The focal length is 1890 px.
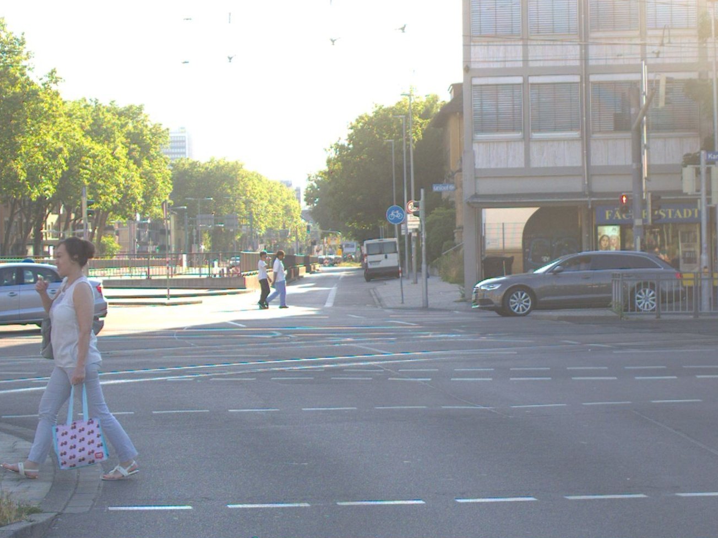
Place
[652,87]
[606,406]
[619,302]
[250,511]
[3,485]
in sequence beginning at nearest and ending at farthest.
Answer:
[250,511], [3,485], [606,406], [619,302], [652,87]

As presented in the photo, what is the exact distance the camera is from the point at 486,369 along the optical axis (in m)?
23.3

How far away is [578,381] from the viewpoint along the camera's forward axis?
21.5m

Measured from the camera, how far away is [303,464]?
13324 mm

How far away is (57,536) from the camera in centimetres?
993

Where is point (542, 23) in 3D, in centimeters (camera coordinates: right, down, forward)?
(565, -748, 5804)

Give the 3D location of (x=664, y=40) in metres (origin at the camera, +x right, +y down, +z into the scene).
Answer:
(9.32, -6.92, 57.70)

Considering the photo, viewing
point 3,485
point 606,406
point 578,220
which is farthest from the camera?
point 578,220

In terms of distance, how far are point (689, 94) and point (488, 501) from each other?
1875 inches

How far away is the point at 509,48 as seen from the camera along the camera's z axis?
5818 cm

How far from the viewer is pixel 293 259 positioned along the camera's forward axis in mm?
55602

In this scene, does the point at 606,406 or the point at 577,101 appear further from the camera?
the point at 577,101

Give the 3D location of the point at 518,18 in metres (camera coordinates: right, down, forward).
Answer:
(4.90, -7.65, 58.08)

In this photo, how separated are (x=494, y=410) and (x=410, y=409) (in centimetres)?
80

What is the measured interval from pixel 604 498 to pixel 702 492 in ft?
2.40

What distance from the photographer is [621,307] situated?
4092 centimetres

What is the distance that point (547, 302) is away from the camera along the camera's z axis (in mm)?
42641

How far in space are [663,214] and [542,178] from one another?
410cm

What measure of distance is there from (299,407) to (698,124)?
41475 mm

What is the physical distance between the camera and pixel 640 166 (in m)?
57.8

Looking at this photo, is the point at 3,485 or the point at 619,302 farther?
the point at 619,302

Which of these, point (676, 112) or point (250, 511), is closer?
point (250, 511)

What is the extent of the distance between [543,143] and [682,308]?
19.8m
